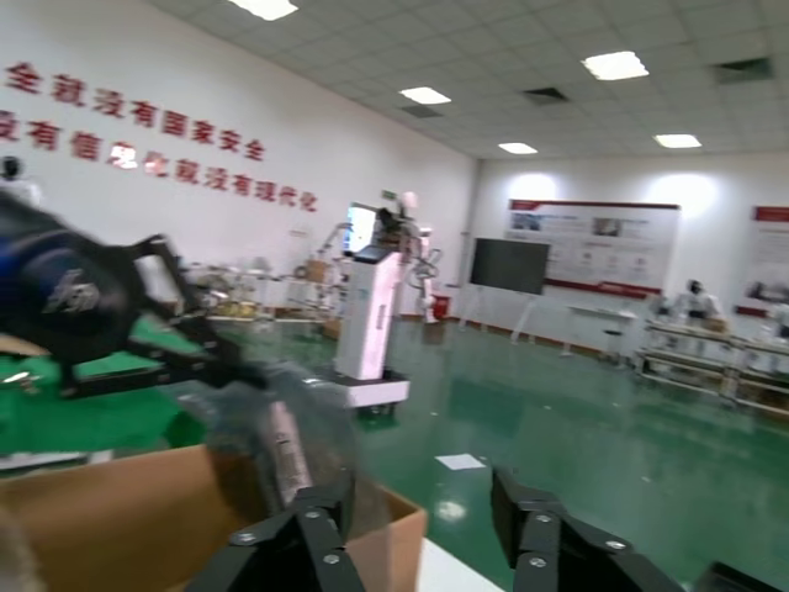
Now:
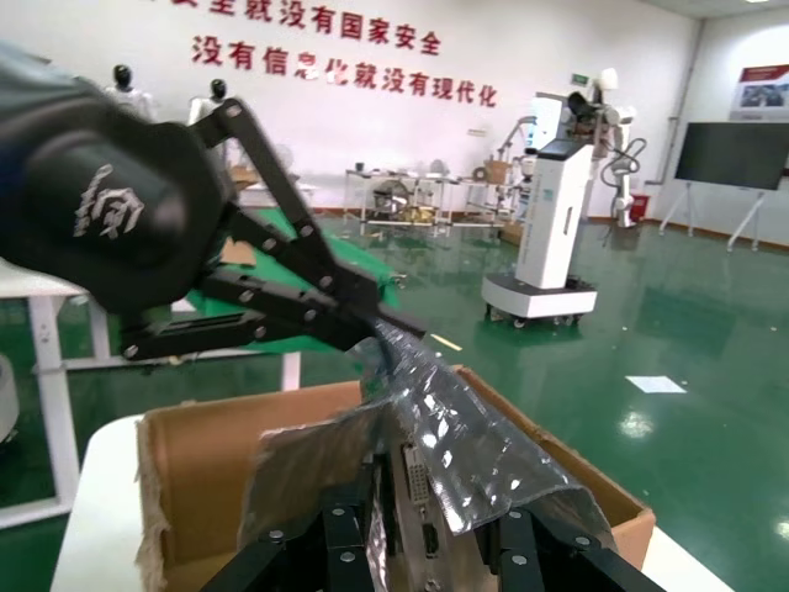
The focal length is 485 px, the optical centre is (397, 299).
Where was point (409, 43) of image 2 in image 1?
[234, 147]
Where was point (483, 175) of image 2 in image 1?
[304, 274]
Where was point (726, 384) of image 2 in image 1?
[515, 455]
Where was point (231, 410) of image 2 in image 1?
[81, 477]
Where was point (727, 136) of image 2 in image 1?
[504, 250]
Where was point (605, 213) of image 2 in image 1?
[412, 311]
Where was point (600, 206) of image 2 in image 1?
[408, 305]
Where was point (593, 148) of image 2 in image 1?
[399, 255]
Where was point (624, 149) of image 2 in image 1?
[424, 257]
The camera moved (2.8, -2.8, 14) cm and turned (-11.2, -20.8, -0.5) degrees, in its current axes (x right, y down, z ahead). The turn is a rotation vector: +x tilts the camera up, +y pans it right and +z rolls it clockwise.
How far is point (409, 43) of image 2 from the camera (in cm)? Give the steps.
Match in image 1: (234, 147)
Lens distortion: small
Without the rotation = (234, 147) rotated by (11.2, 20.8, 0.5) degrees = (412, 45)
Disparity in x = 412 - 409 = 3 px, too small to triangulate
Depth ~ 617.6 cm
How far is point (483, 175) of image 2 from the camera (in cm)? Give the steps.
Match in image 1: (304, 274)
Lens distortion: small
Without the rotation = (304, 274) rotated by (11.2, 20.8, 0.5) degrees = (483, 176)
Disparity in y = 176 - 175 = 1 px, too small to triangulate
Depth ~ 615.2 cm
